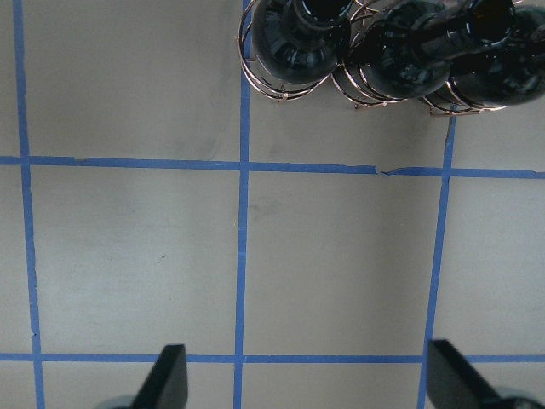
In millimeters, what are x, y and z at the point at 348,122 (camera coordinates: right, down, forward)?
(81, -91, 448)

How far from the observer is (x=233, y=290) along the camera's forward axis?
0.474m

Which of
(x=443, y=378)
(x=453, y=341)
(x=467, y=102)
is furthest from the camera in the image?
(x=453, y=341)

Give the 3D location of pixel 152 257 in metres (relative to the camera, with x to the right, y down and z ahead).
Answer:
(-0.147, 0.065, 0.462)

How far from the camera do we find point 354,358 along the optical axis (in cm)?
49.6

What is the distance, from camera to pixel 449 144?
45.8cm

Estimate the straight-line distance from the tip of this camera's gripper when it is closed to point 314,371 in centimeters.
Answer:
37.2

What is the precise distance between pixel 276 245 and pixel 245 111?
160mm

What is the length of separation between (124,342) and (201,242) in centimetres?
15.8

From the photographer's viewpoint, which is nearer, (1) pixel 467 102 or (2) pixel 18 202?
(1) pixel 467 102

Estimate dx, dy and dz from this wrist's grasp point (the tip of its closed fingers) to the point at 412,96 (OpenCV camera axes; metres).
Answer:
(0.092, -0.140, 0.140)

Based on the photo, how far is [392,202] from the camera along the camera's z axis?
466 millimetres

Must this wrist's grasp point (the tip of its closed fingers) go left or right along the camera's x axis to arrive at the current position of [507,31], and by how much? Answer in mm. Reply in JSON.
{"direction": "right", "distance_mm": 104}

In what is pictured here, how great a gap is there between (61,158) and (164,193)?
0.392 feet

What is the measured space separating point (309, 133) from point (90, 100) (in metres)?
0.244

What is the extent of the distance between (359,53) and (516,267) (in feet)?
1.163

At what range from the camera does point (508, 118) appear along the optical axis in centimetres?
45.6

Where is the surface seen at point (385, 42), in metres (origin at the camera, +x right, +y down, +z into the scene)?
(0.076, -0.113, 0.279)

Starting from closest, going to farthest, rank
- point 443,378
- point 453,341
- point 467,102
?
point 443,378 < point 467,102 < point 453,341

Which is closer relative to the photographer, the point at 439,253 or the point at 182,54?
the point at 182,54

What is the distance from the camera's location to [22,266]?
1.498ft

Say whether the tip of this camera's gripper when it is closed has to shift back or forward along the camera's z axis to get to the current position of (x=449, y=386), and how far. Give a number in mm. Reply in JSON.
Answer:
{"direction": "back", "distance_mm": 33}

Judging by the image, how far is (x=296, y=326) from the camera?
1.593ft

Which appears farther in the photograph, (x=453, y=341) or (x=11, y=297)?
(x=453, y=341)

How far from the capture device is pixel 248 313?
0.480 m

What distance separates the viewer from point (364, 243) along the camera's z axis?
18.59 inches

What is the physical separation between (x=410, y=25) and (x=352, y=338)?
36.6 cm
